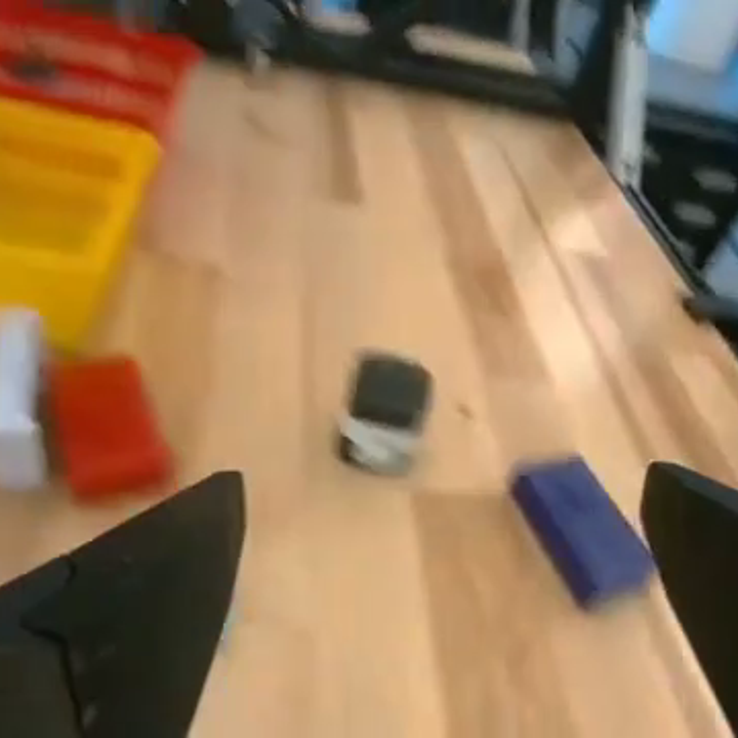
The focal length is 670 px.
Query: Which of the image's two halves, right or left, should you print if you want the red block at (111, 447) in the print?
Result: Left
Query: Suppose the frame gets spun around a half turn. Would the blue block at (599, 554) then be to the left or right of the red block at (111, 447)?
Result: Left
Query: Suppose another picture is butted against this photo's right edge. Is the yellow tray at (39, 171) nearer that shared border than the opposite edge?
Result: No
